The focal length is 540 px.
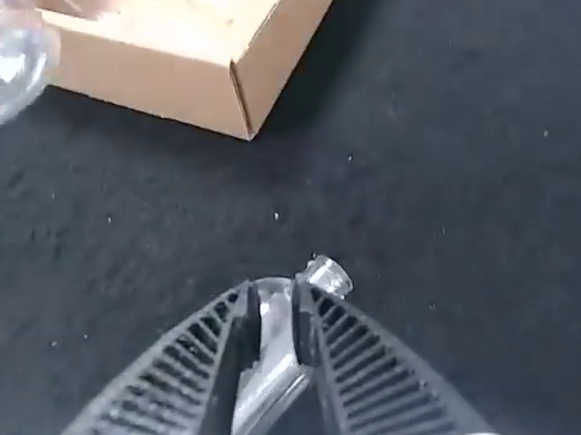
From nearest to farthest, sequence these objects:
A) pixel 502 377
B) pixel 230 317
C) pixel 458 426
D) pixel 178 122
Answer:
pixel 458 426
pixel 230 317
pixel 502 377
pixel 178 122

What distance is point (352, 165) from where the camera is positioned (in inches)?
9.53

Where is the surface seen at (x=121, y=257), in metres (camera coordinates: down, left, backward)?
(0.017, 0.072, -0.235)

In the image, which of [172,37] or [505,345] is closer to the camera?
[505,345]

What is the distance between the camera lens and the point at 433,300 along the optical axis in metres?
0.206

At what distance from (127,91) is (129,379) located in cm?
19.5

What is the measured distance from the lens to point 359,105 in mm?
259

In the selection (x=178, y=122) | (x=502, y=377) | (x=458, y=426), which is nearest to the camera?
(x=458, y=426)

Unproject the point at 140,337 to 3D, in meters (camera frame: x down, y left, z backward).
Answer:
(0.047, 0.059, -0.216)

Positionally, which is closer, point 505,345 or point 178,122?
point 505,345

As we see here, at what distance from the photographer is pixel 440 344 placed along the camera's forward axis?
0.647ft

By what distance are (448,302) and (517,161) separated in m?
0.074

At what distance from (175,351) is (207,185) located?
0.482 ft

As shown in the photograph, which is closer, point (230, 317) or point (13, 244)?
point (230, 317)

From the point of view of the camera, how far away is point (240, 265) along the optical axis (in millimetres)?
225

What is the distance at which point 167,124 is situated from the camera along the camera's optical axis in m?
0.269

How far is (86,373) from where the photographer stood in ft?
0.695

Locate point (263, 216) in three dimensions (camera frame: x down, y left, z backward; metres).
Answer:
(0.000, 0.012, -0.235)

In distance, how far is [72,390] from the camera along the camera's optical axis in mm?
209

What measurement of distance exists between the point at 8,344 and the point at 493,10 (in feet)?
0.906

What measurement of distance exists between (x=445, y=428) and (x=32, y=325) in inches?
7.51

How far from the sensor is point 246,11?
301 millimetres

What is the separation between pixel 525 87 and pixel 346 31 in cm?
9.6
